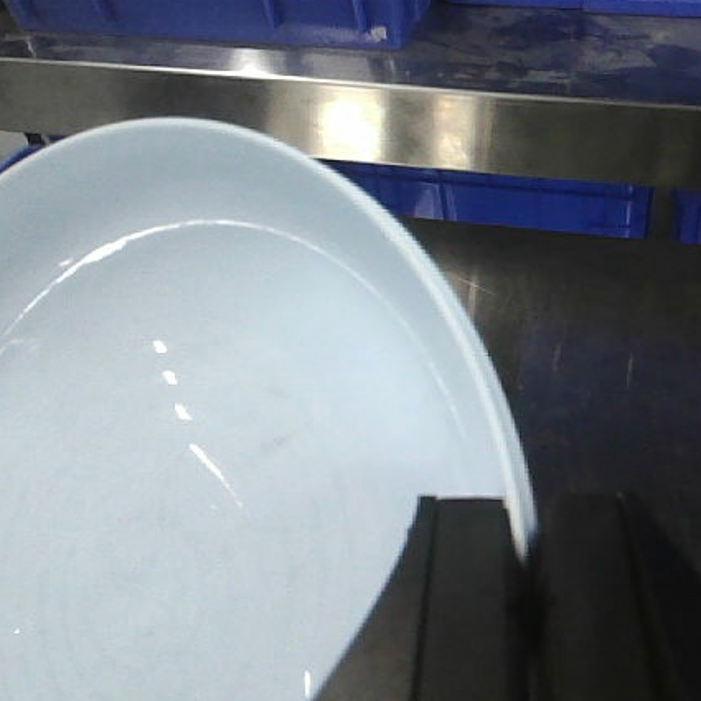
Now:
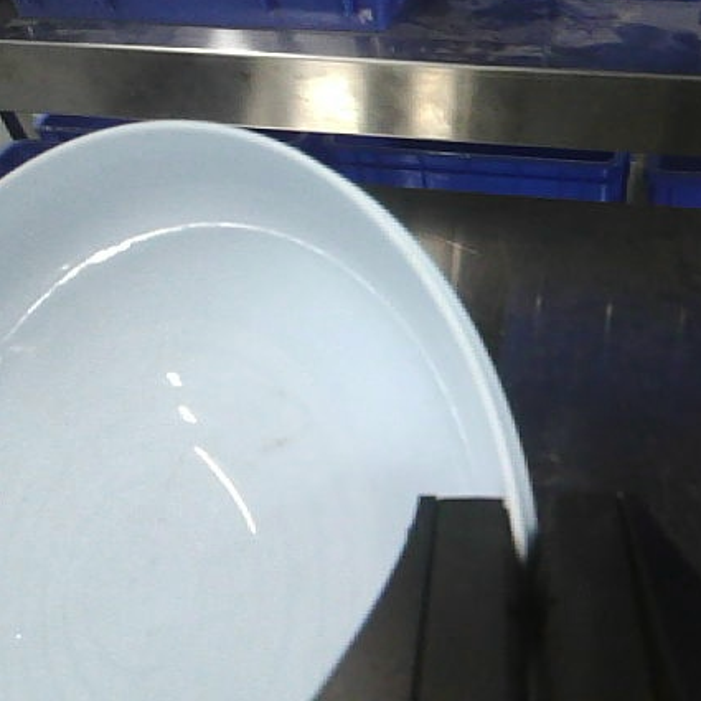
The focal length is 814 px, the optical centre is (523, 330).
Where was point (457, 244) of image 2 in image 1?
[475, 284]
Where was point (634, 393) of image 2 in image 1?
[664, 462]
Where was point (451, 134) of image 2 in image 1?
[469, 164]
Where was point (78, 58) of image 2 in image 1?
[74, 78]
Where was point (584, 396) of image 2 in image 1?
[609, 465]
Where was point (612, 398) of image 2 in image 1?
[640, 467]
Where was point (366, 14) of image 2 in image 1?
[380, 31]
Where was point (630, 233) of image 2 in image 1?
[661, 274]
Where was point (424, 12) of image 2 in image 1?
[443, 30]
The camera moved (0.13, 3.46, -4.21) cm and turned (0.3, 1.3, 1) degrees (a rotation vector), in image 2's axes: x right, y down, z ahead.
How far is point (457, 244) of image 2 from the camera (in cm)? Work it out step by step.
Same point in image 1: (475, 284)
Lens distortion: small
Without the rotation = (475, 284) rotated by (-0.3, -1.3, -1) degrees = (456, 289)
Disparity in y = 289 - 244 = 45 px
Pixels from centre = 289 - 330 = -41 px
Depth = (focal length × move down - pixels from centre × move ahead) / disparity = (814 × 3.46 - (-41) × (-4.21)) / 45 = (2816.44 - 172.61) / 45 = 2643.83 / 45 = 58.8 cm
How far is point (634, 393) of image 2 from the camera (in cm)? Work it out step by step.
Same point in image 1: (664, 462)
Lens distortion: small
Without the rotation = (664, 462) rotated by (-0.3, -1.3, -1) degrees = (647, 464)
Disparity in y = 464 - 393 = 71 px
Pixels from centre = 464 - 330 = 134 px
Depth = (focal length × move down - pixels from centre × move ahead) / disparity = (814 × 3.46 - 134 × (-4.21)) / 71 = (2816.44 - (-564.14)) / 71 = 3380.58 / 71 = 47.6 cm
